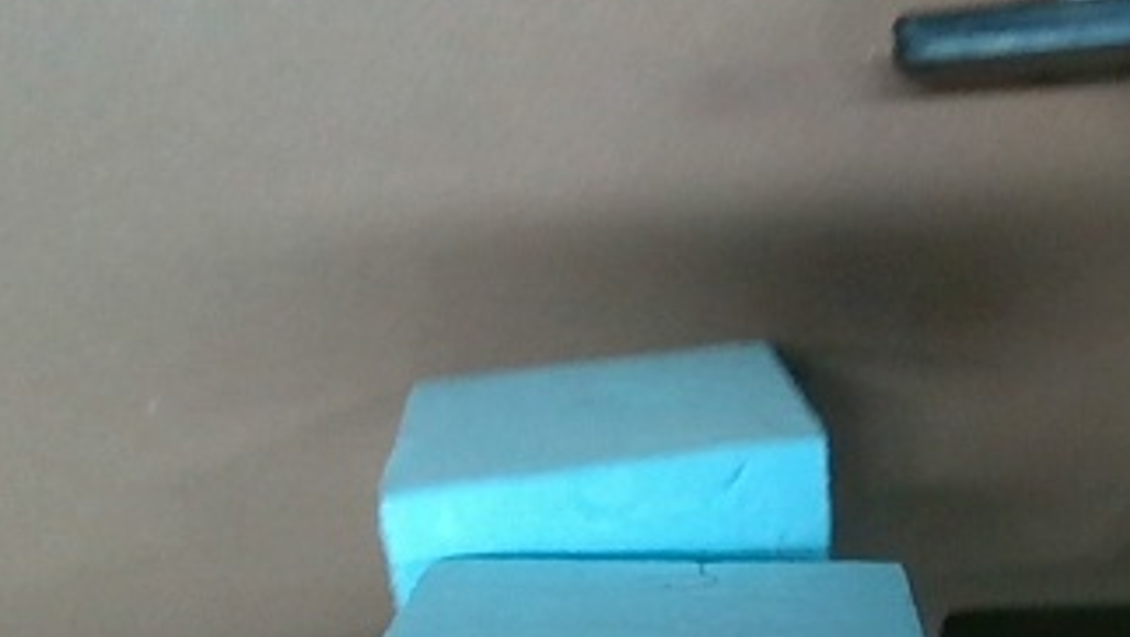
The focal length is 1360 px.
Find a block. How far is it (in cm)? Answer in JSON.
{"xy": [676, 453], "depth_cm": 17.5}
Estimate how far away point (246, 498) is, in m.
0.238
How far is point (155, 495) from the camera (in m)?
0.236
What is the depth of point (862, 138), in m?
0.238
